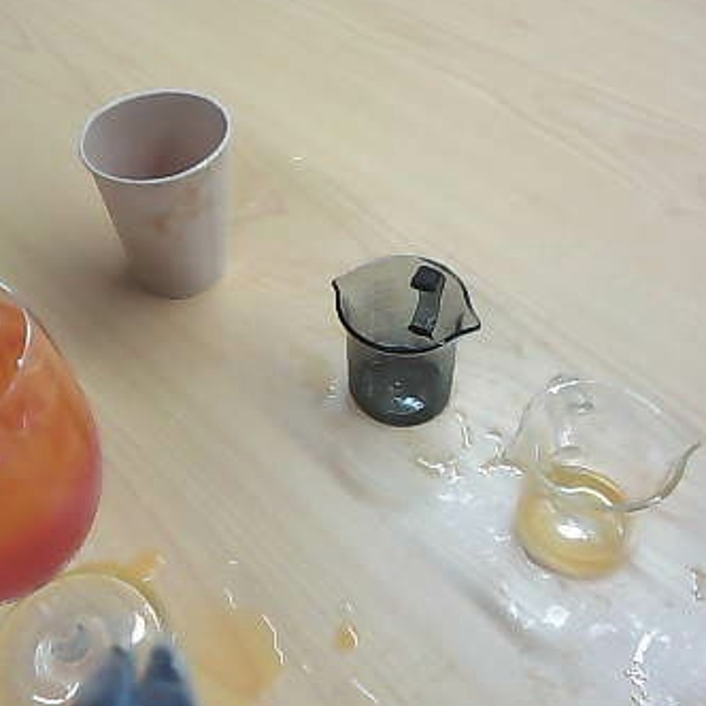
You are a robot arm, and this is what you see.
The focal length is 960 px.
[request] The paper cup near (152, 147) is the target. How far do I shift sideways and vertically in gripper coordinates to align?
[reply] 4.3 centimeters to the left / 12.3 centimeters down
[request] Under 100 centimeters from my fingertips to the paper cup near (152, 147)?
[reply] yep
